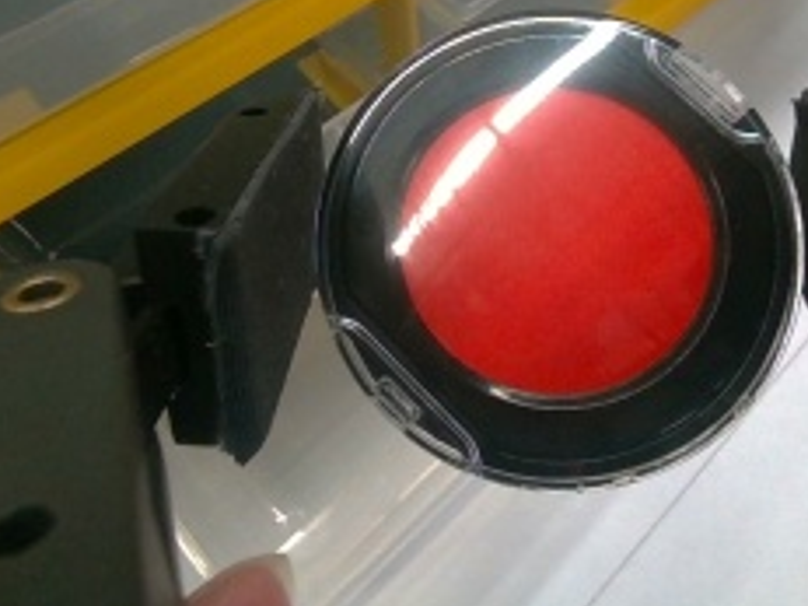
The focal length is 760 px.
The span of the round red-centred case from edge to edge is 5 cm.
